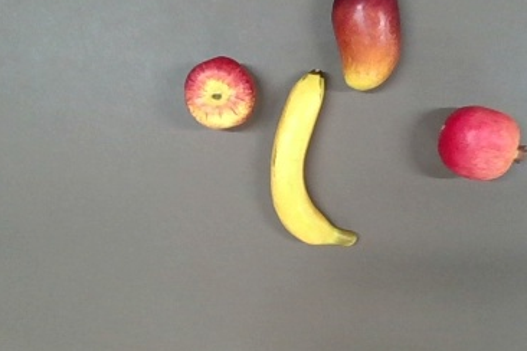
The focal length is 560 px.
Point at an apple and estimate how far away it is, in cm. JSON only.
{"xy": [219, 89], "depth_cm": 54.8}
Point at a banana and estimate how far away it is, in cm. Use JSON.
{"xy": [295, 209], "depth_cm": 59.2}
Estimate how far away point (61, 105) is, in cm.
62.0
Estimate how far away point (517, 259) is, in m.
0.62
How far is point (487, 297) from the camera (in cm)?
63.3
